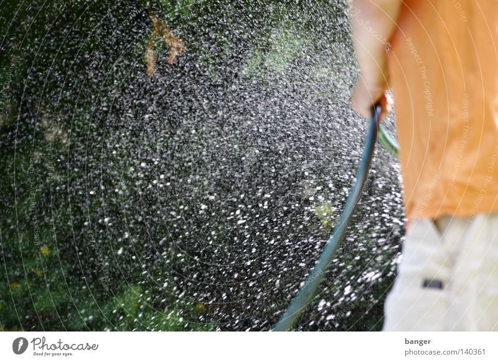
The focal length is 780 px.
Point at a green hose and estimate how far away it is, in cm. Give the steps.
Pixel: (342, 224)
Opposite edges: (286, 330), (381, 108)
Apparent size = sqrt((381 - 286)^2 + (330 - 108)^2) = 241 px
Real size ≈ 50.0 cm
Depth = focal length * real size / apparent size = 780 * 50.0 / 241 = 161.8 cm
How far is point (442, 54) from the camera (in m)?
1.398
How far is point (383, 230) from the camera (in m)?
1.632
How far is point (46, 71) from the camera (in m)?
1.575
